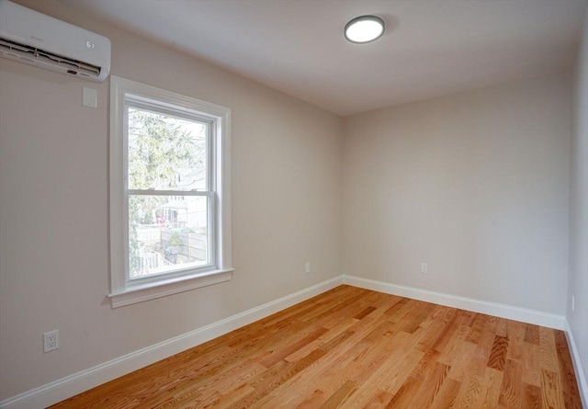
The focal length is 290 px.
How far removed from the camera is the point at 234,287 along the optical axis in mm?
2959

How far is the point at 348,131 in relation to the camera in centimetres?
446

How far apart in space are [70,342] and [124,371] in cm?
46

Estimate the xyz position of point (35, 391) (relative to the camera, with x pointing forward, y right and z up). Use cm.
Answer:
(180, -158, -114)

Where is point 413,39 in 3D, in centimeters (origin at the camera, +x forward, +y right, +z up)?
(229, 94, 129)

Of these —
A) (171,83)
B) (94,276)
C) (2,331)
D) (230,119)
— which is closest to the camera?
(2,331)

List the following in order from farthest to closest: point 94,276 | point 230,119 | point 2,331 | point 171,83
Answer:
point 230,119, point 171,83, point 94,276, point 2,331

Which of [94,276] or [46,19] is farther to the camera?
[94,276]

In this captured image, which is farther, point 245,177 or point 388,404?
point 245,177

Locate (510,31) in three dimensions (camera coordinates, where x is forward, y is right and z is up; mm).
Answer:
(2186, 1610, 1286)

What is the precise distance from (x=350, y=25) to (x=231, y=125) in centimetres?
140

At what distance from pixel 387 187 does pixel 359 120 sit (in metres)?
1.07

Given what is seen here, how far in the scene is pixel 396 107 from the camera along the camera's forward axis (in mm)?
3947

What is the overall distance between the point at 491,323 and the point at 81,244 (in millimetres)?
3790

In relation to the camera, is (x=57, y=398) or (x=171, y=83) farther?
(x=171, y=83)

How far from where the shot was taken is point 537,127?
9.86ft

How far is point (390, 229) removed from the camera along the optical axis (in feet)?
13.3

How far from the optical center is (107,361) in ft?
6.88

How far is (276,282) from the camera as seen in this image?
3434mm

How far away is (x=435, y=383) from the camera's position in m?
2.07

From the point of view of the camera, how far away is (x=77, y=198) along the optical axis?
6.47 feet

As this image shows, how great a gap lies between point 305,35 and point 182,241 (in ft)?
6.59

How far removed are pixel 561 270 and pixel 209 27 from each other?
3.88m
